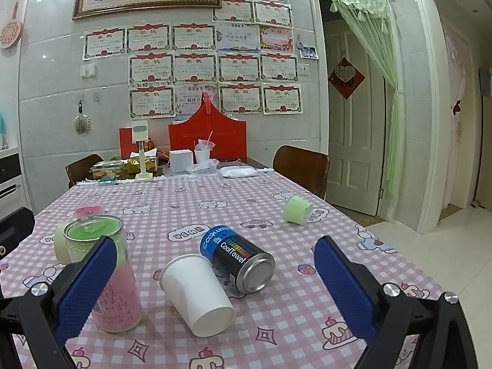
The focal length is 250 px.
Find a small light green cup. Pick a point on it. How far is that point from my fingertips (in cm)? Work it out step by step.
Where the fingertips would meet: pixel (215, 236), depth ≈ 12.9 cm
Small light green cup: pixel (299, 209), depth ≈ 50.2 cm
Ahead = object depth − fingertip depth = 50.2 − 12.9 = 37.3 cm
Right of the fingertips ≈ 18.1 cm
Down from the fingertips ≈ 5.1 cm
Straight-line distance = √(ahead² + right² + down²) = √(37.3² + 18.1² + 5.1²) = 41.8 cm
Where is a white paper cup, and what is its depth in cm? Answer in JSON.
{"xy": [190, 281], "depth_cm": 26.1}
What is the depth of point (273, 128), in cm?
156.3
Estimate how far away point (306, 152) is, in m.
1.032
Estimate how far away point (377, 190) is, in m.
2.025
